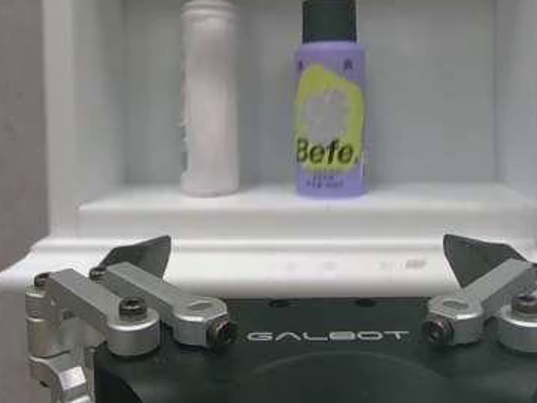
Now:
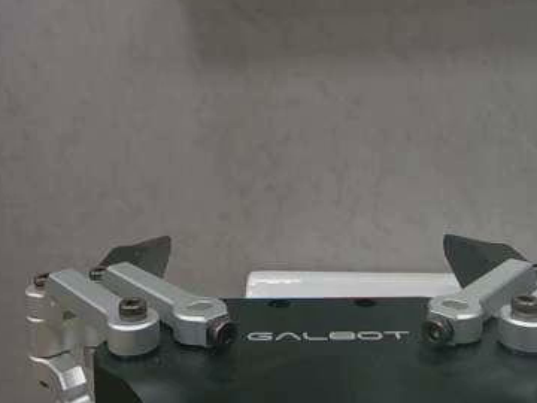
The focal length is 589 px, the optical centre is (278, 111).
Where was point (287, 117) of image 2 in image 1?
out of view
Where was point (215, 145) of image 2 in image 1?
out of view
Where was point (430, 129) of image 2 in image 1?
out of view
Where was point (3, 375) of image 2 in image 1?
out of view
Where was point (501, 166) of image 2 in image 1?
out of view
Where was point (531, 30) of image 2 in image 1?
out of view
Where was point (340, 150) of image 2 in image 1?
out of view
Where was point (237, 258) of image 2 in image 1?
out of view
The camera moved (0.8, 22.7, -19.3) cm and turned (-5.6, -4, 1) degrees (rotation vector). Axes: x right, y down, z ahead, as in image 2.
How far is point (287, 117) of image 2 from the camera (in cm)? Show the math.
Match in image 1: out of view, so can't triangulate
Estimated depth ≈ 65.9 cm
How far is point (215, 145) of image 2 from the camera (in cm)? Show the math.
Match in image 1: out of view, so can't triangulate
Estimated depth ≈ 67.5 cm
